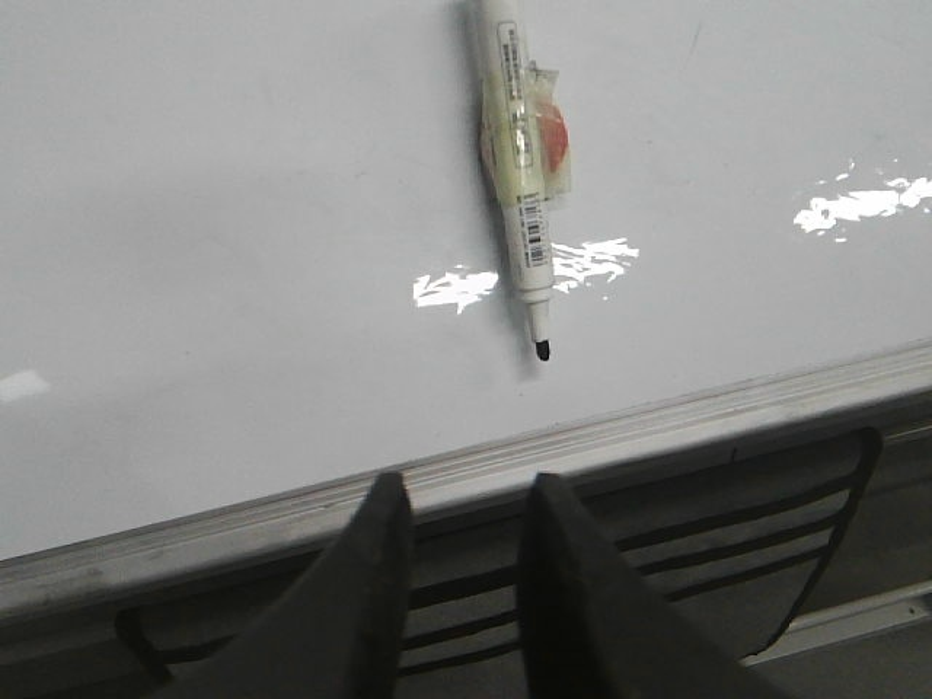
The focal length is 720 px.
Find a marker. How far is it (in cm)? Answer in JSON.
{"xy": [510, 120], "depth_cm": 23.2}
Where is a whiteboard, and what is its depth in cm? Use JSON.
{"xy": [251, 224], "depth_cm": 24.8}
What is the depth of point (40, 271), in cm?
24.3
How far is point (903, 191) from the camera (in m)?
0.274
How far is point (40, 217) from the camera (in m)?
0.241
